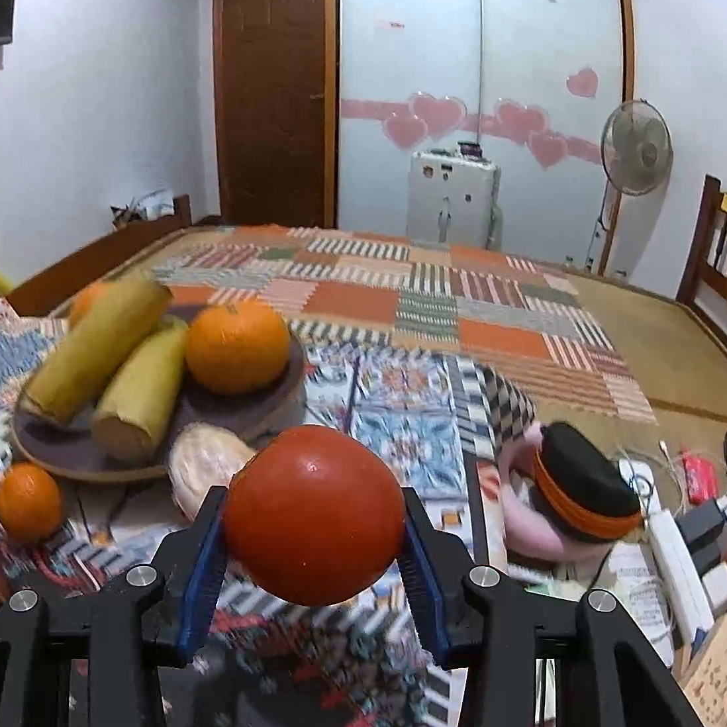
- A person stands in front of the camera, facing it. Which of their hands, right or left, is farther from the small orange near (28,502)?
[A] right
[B] left
- B
- Looking from the camera, where would a wedge on the red fruit near (314,511) stop it from drifting sideways into the small orange near (28,502), right or left?
[A] right
[B] left
- B
- Which fits the blank to make this true, closer to or farther from: 'the red fruit near (314,511) is ___ the camera than the small orange near (28,502)'?
[A] farther from
[B] closer to
- B
